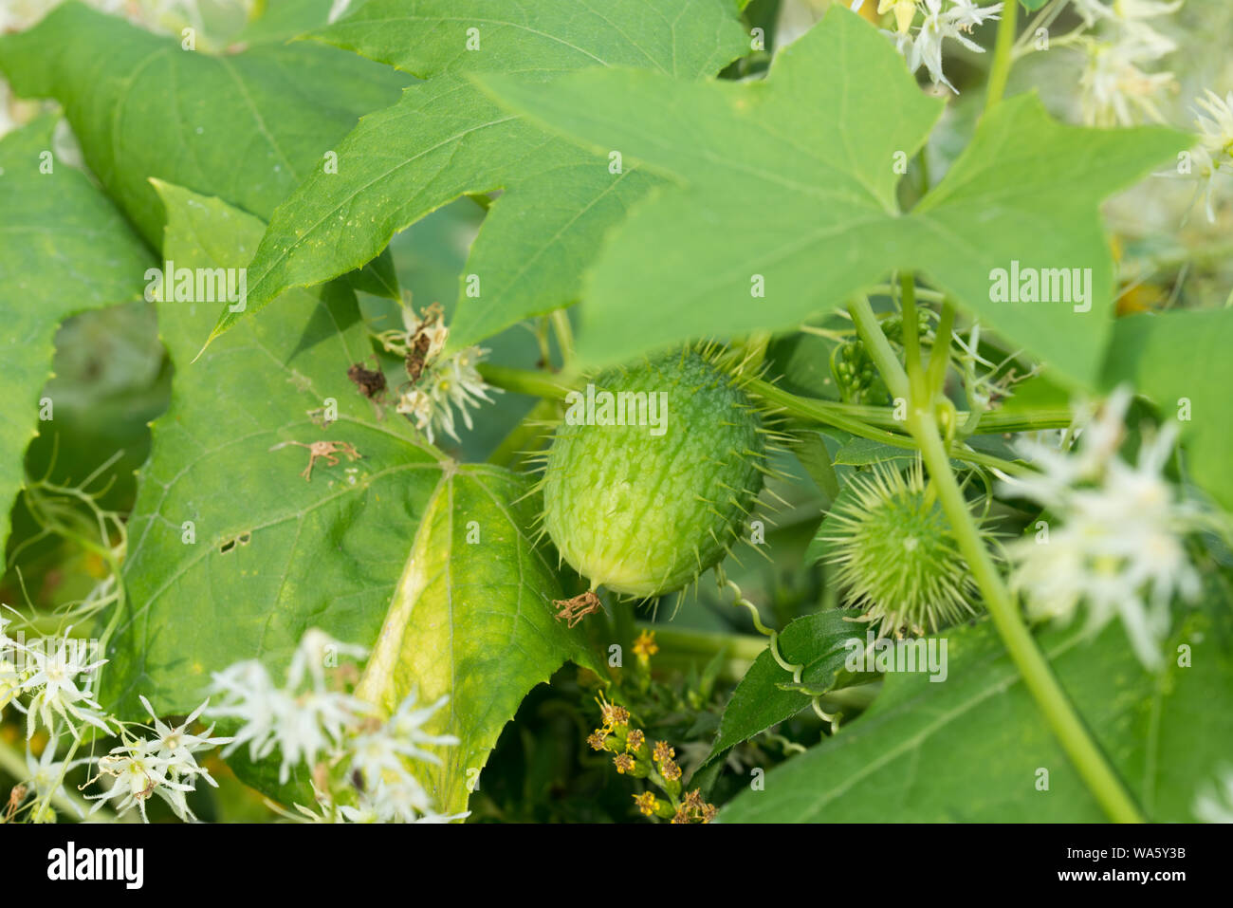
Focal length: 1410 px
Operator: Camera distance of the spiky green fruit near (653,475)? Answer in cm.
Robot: 27.2 centimetres
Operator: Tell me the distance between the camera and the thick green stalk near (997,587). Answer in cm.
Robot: 21.9 centimetres
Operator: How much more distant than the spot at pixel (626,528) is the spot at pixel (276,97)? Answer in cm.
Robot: 8.6 centimetres
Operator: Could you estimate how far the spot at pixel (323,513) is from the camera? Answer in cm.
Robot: 30.1 centimetres
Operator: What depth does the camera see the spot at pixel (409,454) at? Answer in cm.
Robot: 31.9 centimetres
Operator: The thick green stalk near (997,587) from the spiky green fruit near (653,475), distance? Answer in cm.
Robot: 7.6 centimetres
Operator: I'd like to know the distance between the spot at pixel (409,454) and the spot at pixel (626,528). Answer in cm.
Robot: 7.0 centimetres
